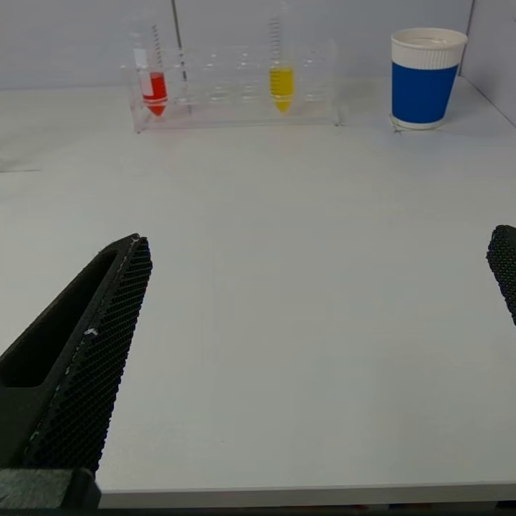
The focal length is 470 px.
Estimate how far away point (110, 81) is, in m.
0.68
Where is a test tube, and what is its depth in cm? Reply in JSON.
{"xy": [278, 26], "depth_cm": 63.1}
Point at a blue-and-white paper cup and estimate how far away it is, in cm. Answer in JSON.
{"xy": [428, 49], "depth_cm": 45.6}
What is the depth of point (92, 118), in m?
0.58
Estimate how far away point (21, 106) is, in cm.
62.2
